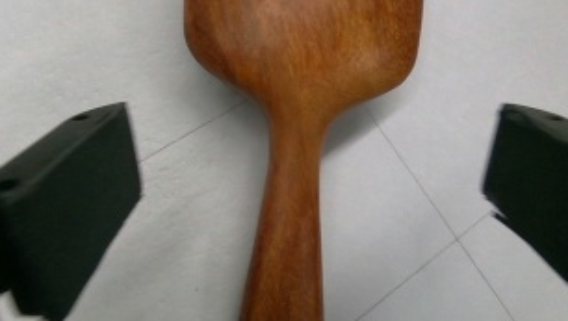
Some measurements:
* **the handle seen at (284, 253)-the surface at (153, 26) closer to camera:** The handle seen at (284, 253).
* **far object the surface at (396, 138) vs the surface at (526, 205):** The surface at (396, 138).
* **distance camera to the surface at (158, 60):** 16 cm.
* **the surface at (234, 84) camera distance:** 13 cm.
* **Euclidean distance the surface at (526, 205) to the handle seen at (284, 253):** 7 cm.
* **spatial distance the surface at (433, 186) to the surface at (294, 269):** 8 cm.
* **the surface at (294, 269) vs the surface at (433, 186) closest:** The surface at (294, 269).
